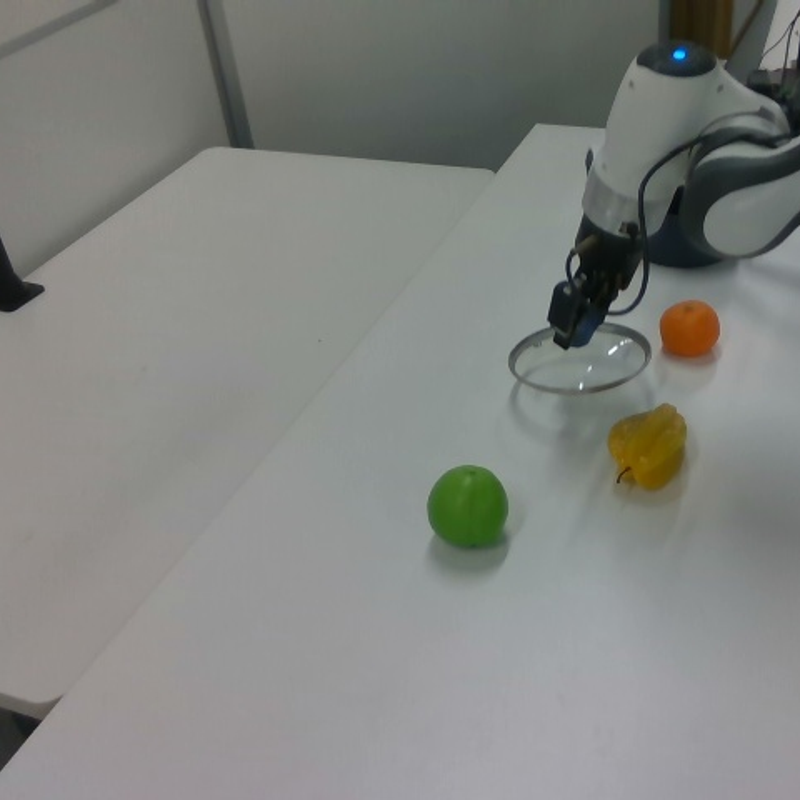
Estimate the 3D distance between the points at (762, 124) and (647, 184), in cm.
11.8
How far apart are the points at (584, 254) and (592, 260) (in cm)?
1.2
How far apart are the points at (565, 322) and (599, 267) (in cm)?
7.1
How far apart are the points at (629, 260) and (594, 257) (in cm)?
3.7
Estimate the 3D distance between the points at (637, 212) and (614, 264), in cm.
7.4
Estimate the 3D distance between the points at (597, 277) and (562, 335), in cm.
8.5
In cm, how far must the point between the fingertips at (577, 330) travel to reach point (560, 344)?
4.5
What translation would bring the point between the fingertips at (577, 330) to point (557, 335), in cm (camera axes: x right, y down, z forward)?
-2.6, 0.8, -3.8
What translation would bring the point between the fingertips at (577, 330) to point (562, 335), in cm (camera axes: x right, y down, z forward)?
-2.1, 0.9, -4.3
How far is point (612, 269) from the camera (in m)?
1.063
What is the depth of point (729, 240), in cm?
90.2
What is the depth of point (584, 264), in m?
1.073
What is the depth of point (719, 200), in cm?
88.3
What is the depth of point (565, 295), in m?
1.071
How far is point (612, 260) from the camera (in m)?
1.055
